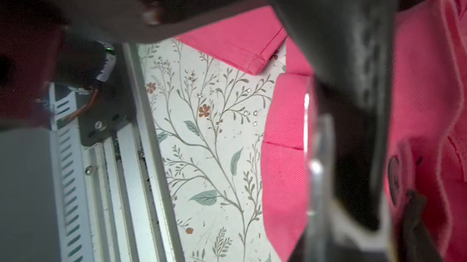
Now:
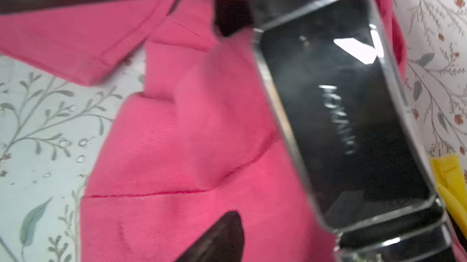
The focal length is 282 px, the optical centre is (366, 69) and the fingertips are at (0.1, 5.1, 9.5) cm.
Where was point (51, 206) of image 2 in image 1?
[243, 152]
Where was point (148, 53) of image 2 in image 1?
[287, 49]
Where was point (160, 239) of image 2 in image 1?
[300, 179]
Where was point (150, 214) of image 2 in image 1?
[294, 160]
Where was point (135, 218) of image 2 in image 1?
[286, 162]
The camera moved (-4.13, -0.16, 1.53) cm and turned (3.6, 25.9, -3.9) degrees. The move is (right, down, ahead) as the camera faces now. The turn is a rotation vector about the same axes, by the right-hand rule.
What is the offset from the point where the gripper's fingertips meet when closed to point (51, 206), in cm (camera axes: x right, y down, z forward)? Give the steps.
Same point in image 1: (243, 152)
Lens distortion: small
Corrected for the turn = (243, 152) rotated by (-3.6, -25.9, 3.9) degrees = (19, 194)
Disparity in x = 19 − 51 = -32 px
Pixels from centre = 19 − 366 = -347 px
Depth = (focal length × move right − pixels from centre × move ahead) / disparity = (282 × (-4.13) − (-347) × 1.53) / (-32) = (-1164.66 − (-530.91)) / (-32) = -633.75 / (-32) = 19.8 cm
Right of the camera ≈ -22.2 cm
Down from the camera ≈ 9.0 cm
Offset = (right, down, depth) − fingertips = (-22.2, 9.0, 19.8) − (0.1, 5.1, 9.5) = (-22.3, 3.9, 10.3) cm
Is that point where the fingertips would close? no
